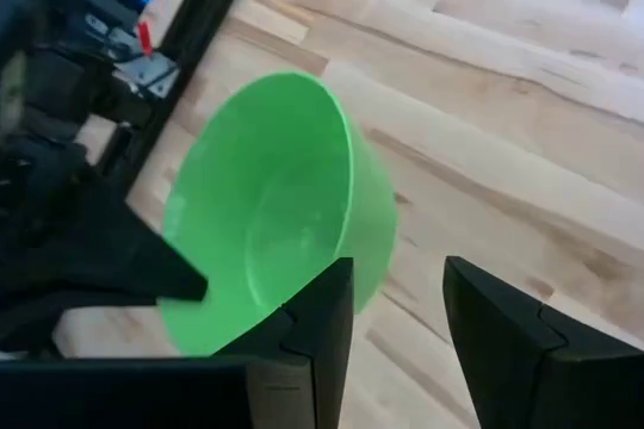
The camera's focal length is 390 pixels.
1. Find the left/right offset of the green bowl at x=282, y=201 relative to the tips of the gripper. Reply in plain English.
0.06 m to the left, more or less.
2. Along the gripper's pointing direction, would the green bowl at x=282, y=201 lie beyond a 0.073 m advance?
yes
